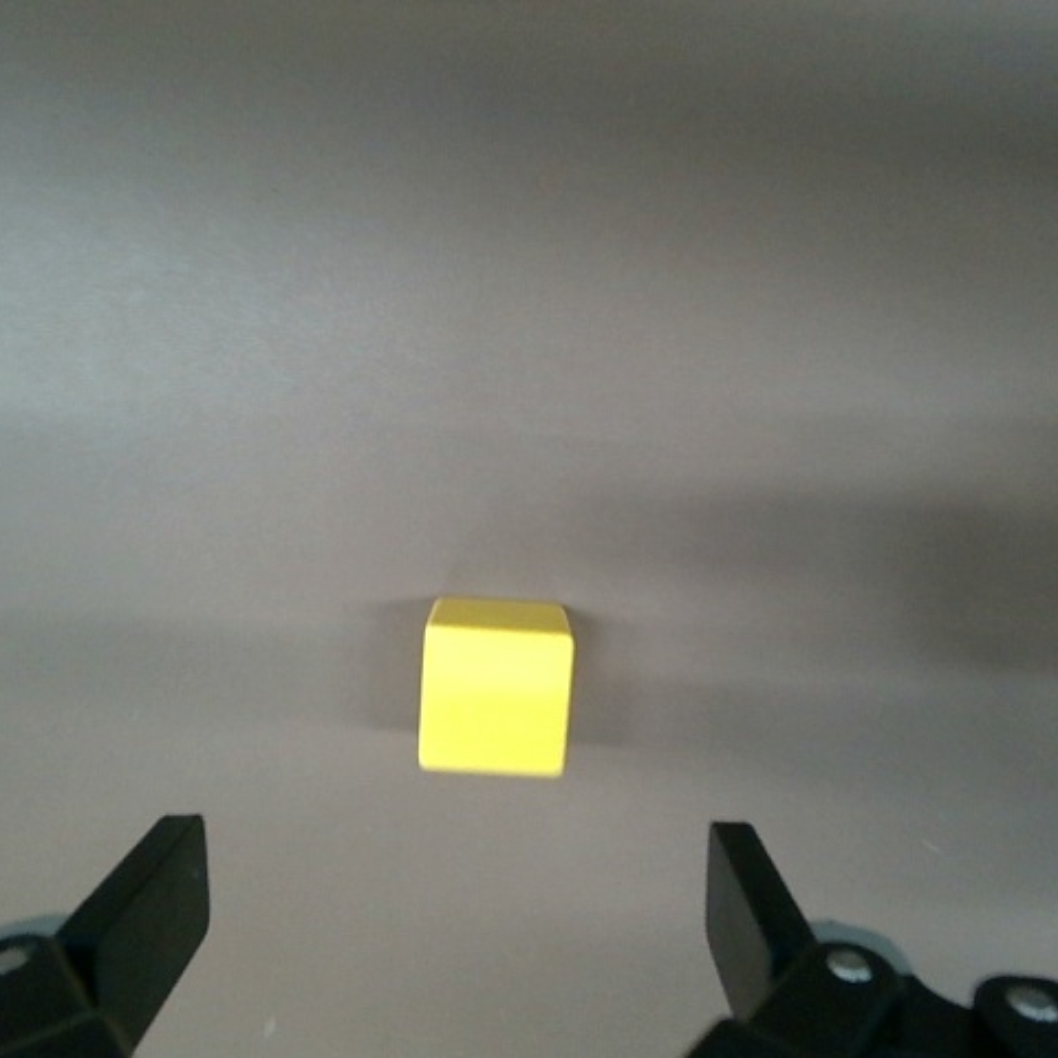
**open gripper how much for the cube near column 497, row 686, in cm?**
About 5.0 centimetres

